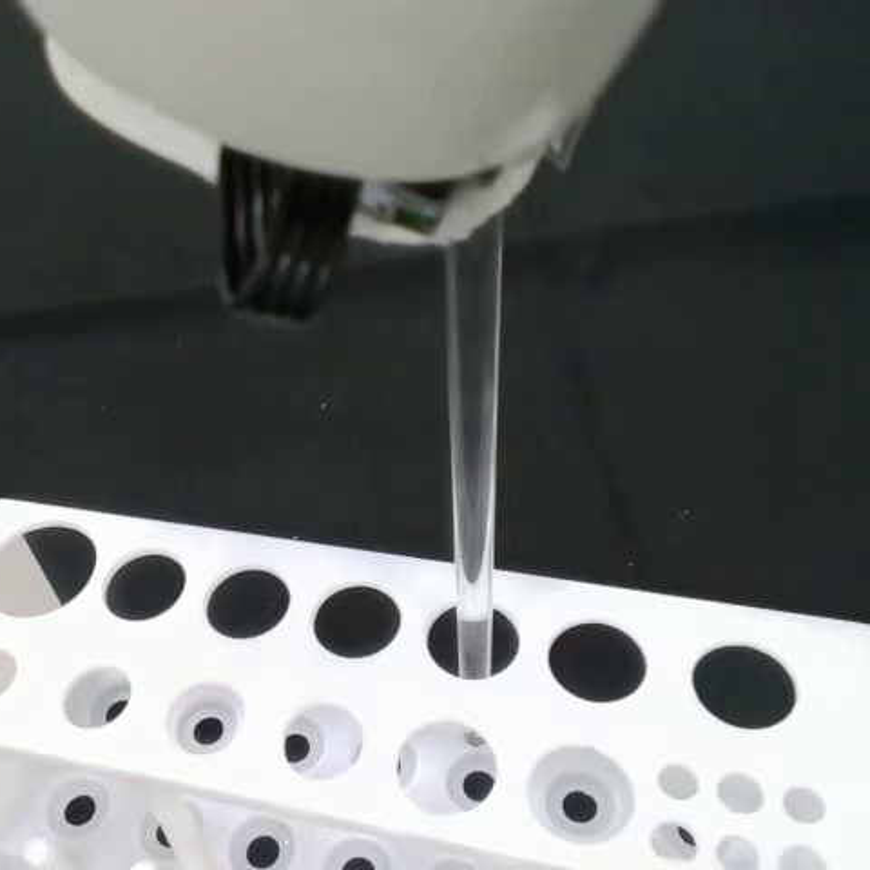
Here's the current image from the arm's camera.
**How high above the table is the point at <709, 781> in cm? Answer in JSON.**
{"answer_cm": 9.2}

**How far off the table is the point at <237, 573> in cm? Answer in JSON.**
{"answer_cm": 8.8}

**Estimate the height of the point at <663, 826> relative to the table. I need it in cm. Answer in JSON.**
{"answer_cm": 9.0}

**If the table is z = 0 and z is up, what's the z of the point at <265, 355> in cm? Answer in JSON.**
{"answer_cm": 0.0}

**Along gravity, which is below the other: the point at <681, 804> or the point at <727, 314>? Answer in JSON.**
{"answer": "point at <727, 314>"}

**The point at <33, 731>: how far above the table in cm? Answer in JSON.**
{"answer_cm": 9.1}

